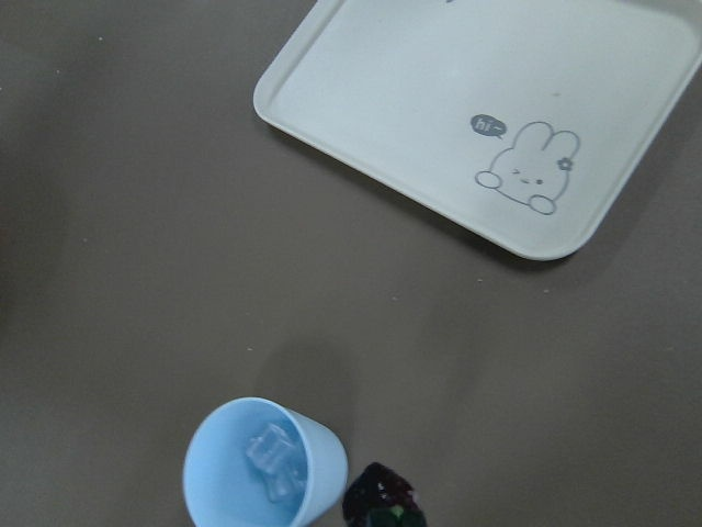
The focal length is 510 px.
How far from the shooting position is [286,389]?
363mm

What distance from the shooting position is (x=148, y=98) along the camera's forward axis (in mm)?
517

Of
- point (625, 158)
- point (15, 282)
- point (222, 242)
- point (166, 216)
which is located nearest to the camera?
point (625, 158)

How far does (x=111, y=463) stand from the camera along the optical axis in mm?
392

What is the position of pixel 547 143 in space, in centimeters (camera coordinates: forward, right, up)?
(35.6, 13.7, 8.3)

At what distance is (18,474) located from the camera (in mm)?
419

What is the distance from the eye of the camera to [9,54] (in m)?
0.636

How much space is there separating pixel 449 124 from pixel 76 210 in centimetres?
36.8

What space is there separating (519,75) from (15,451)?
20.13 inches

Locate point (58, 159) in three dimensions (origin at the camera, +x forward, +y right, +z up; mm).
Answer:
(535, -310, 108)

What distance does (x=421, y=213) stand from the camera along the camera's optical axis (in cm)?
37.3

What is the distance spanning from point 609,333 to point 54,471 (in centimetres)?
42.8

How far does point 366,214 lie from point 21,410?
34.6 centimetres

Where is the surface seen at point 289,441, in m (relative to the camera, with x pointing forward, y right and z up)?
(0.321, -0.040, -0.114)

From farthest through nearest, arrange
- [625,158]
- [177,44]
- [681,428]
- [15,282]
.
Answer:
1. [177,44]
2. [15,282]
3. [625,158]
4. [681,428]

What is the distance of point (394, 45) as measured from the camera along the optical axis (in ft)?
1.414

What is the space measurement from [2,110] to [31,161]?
11.0cm

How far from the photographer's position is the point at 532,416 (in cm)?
30.5

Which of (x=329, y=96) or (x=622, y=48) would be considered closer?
(x=622, y=48)

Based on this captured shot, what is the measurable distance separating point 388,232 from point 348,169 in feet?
0.222

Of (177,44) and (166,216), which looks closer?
(166,216)

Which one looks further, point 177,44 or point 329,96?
point 177,44

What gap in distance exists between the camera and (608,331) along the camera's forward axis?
0.306 meters
